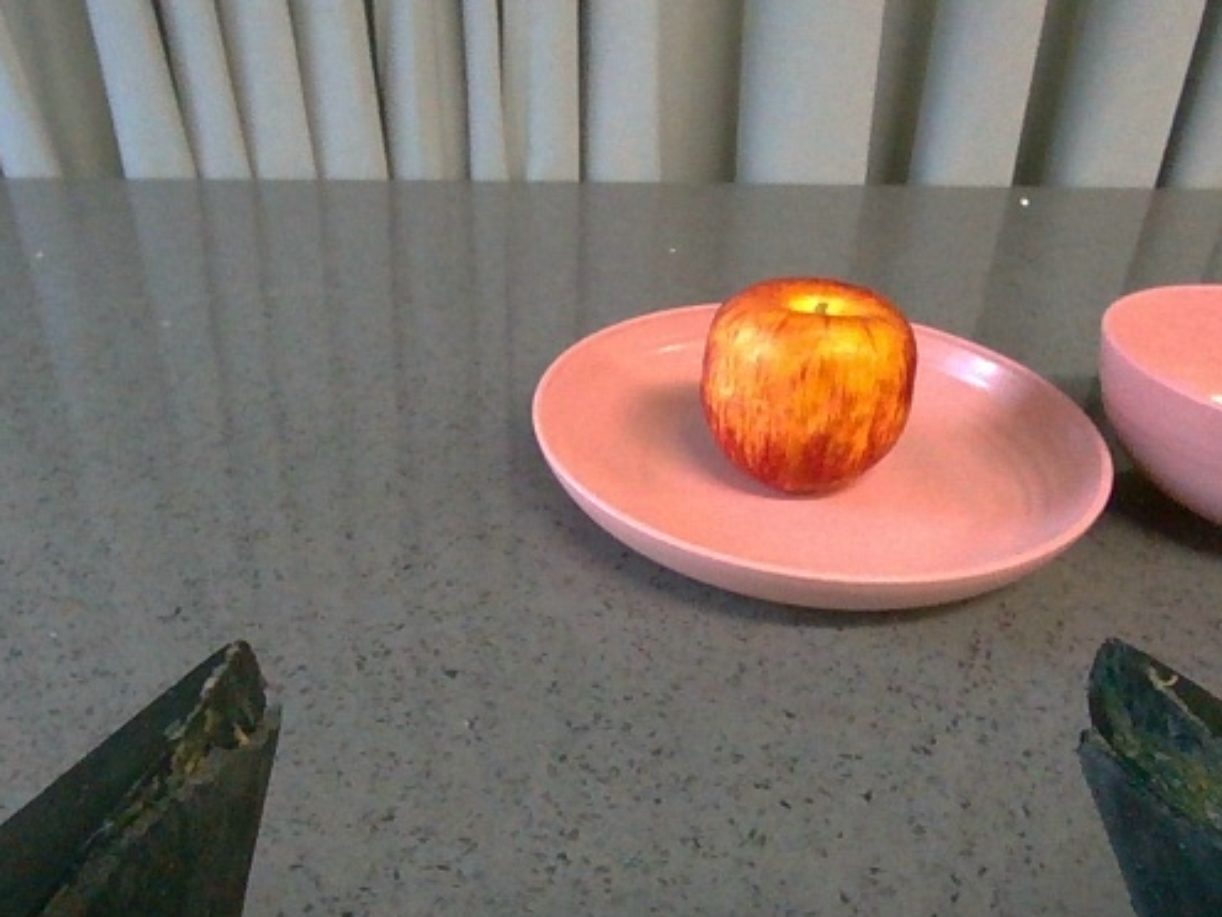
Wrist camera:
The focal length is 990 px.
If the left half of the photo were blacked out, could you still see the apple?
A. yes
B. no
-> A.
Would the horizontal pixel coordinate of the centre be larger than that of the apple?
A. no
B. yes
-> A.
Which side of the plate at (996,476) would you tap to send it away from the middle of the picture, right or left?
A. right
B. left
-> B.
